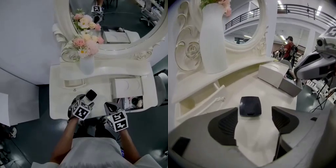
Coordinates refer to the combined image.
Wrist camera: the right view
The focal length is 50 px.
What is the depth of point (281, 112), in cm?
6.3
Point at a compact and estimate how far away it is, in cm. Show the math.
Position in the image: (250, 105)
Endpoints: (239, 106), (261, 106)
Apparent size = 261 - 239 = 22 px
Actual size ≈ 6.7 cm
Depth = focal length × actual size / apparent size = 50 × 6.7 / 22 = 15.2 cm
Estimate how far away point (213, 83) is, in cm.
13.5
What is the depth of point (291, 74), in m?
0.323
